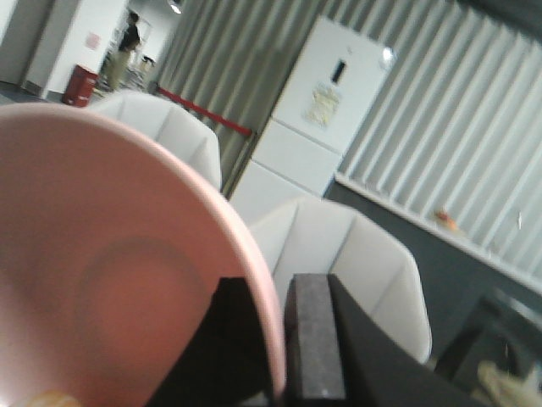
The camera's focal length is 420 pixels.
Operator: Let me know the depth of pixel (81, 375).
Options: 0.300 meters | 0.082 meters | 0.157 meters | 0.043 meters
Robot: 0.157 meters
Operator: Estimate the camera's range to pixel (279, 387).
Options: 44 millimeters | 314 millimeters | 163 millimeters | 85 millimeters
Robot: 85 millimeters
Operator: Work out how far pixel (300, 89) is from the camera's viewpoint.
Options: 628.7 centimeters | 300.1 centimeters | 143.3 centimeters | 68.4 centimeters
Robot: 300.1 centimeters
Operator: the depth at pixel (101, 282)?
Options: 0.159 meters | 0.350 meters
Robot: 0.159 meters
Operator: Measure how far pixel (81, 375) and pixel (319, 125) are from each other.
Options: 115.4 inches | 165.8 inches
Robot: 115.4 inches
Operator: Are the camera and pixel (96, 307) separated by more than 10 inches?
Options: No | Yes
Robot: No
